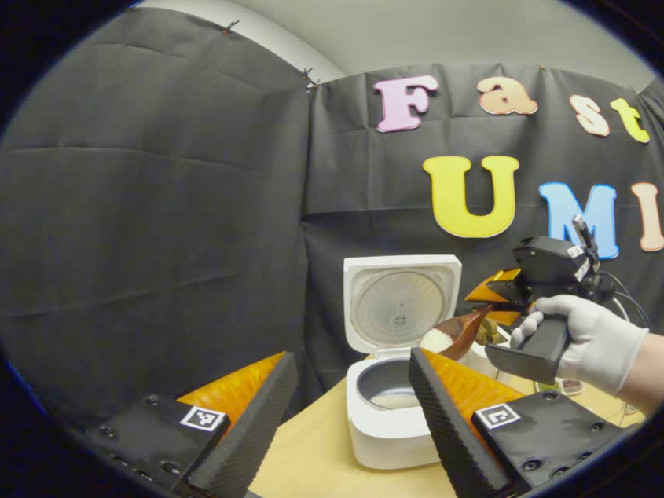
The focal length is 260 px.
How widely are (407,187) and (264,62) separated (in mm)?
941

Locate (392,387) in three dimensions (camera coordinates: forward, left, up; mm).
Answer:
(539, -148, -406)

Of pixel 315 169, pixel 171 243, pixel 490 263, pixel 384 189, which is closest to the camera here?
pixel 171 243

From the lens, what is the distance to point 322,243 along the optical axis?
105.3 centimetres

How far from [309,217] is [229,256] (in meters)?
0.425

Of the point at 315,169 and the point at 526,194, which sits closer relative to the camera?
the point at 526,194

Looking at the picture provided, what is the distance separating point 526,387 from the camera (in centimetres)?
43.9

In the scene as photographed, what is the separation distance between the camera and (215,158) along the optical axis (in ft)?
2.345

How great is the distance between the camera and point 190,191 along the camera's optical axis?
65.1cm

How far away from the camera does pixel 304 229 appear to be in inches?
43.07

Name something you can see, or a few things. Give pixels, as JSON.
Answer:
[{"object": "white rice cooker", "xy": [389, 422]}, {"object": "brown wooden spoon", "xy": [454, 335]}]

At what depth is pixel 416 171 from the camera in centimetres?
88.7

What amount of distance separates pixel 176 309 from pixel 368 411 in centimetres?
59.2

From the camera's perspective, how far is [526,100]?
1.998 feet

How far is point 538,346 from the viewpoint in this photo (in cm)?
16.4

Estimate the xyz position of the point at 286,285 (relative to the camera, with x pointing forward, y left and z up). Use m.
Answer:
(0.995, 0.186, -0.168)

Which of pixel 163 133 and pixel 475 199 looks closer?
pixel 163 133

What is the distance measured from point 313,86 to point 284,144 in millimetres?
553
